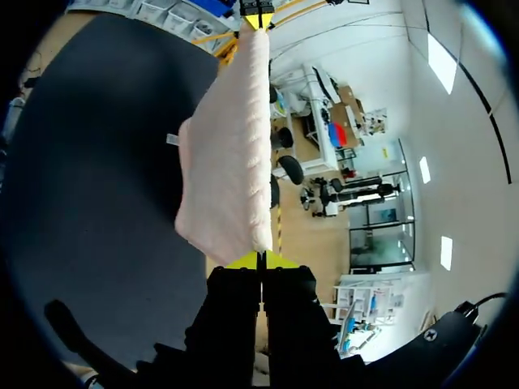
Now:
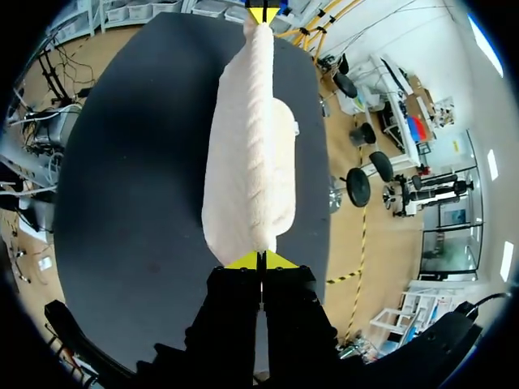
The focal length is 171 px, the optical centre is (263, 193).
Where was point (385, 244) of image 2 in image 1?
[305, 243]
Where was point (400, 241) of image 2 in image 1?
[322, 239]
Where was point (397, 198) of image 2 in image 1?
[317, 200]
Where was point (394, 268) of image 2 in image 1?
[319, 265]
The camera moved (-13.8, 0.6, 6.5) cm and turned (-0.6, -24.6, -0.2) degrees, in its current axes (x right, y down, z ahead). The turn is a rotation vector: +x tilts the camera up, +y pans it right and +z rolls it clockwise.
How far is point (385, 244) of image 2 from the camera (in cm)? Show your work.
In image 1: (305, 243)
Lens distortion: too large to triangulate
Estimated depth ≈ 184.6 cm
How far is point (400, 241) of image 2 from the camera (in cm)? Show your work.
In image 1: (322, 239)
Lens distortion: too large to triangulate
Estimated depth ≈ 210.1 cm
